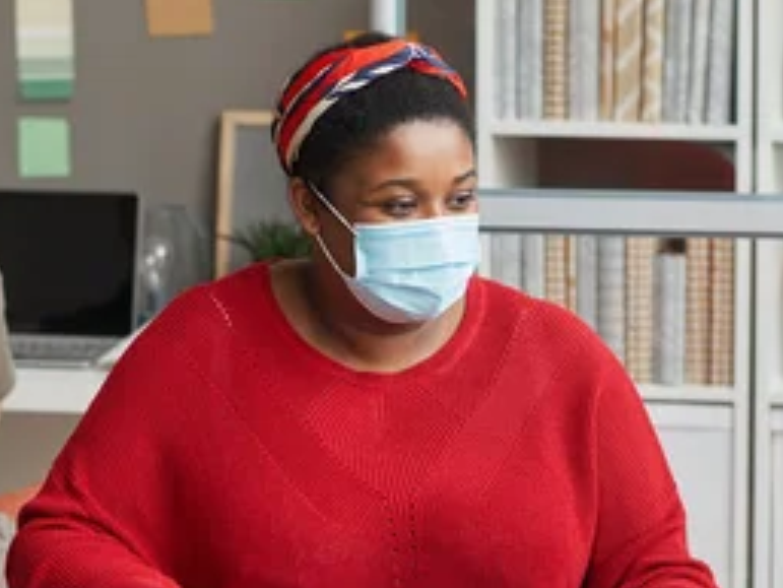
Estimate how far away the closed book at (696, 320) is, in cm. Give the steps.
Opposite edges: (698, 237), (698, 384)
Actual size ≈ 20.7 cm
Apparent size = 384 - 237 = 147 px
Focal length ≈ 2770 px
Depth = focal length × actual size / apparent size = 2770 × 20.7 / 147 = 390.1 cm
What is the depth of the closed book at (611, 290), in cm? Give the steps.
Opposite edges: (611, 236), (611, 349)
Actual size ≈ 15.9 cm
Apparent size = 349 - 236 = 113 px
Depth = focal length × actual size / apparent size = 2770 × 15.9 / 113 = 389.8 cm
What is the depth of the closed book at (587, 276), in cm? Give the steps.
Opposite edges: (589, 234), (587, 323)
Actual size ≈ 12.4 cm
Apparent size = √((589 - 587)² + (323 - 234)²) = 89 px
Depth = focal length × actual size / apparent size = 2770 × 12.4 / 89 = 385.9 cm
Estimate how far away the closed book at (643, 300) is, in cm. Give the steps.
Opposite edges: (641, 236), (636, 380)
Actual size ≈ 20.3 cm
Apparent size = √((641 - 636)² + (380 - 236)²) = 144 px
Depth = focal length × actual size / apparent size = 2770 × 20.3 / 144 = 390.5 cm
